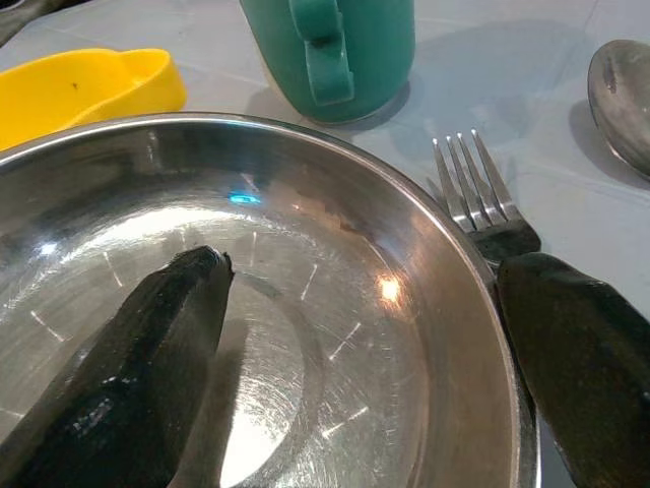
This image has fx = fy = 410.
In this image, the depth of the fork near (477,198) is roughly 15.0cm.
In the comparison between pixel (41,403) and pixel (48,284), the closer to the camera is pixel (41,403).
The picture puts pixel (530,308) at a depth of 8.3cm.
Pixel (430,326) sits 11.3cm from the camera.
When pixel (513,235) and pixel (203,62) are compared by camera distance, the farther is pixel (203,62).
